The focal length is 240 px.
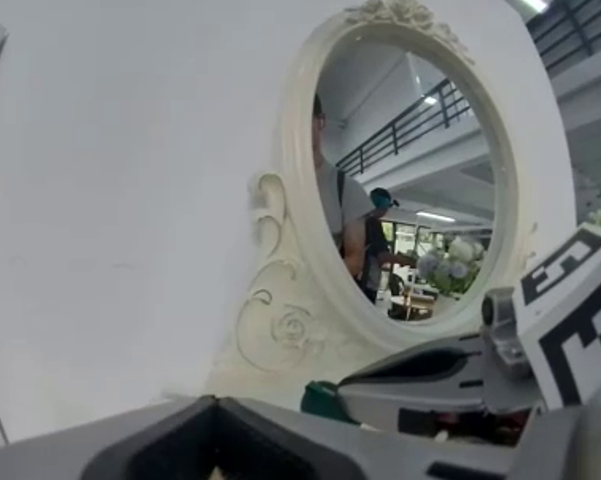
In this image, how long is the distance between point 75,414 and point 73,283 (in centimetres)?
37.9

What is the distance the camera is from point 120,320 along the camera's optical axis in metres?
0.376

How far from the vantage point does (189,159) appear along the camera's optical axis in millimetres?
401

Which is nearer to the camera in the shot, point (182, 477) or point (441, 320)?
point (182, 477)

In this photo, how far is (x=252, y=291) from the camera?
0.345 metres

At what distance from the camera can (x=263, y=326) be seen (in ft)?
1.131

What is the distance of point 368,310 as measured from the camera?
1.232 feet

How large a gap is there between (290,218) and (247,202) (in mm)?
85

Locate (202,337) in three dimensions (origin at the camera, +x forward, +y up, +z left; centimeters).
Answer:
(40.3, -18.6, 17.8)

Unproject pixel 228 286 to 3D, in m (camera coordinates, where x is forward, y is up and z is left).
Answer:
(0.407, -0.083, 0.126)

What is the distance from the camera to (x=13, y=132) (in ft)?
1.087

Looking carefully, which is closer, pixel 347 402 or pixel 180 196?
pixel 347 402

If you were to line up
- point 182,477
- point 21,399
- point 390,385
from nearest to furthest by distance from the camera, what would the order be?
point 182,477, point 390,385, point 21,399

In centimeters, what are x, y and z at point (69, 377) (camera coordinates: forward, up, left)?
(33.8, -33.2, 54.2)

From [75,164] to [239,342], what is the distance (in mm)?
517

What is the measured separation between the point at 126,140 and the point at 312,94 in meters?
0.362

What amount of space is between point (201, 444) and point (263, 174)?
326 millimetres

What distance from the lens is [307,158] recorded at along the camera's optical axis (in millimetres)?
362

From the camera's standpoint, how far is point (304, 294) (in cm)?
36.5

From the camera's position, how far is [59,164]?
36.2 cm

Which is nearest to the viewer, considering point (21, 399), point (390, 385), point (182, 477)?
point (182, 477)

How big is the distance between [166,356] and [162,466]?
17.35 inches
